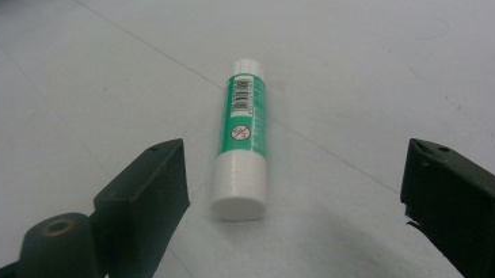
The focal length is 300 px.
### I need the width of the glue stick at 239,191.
2.2 cm

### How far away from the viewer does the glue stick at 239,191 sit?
12.9 cm

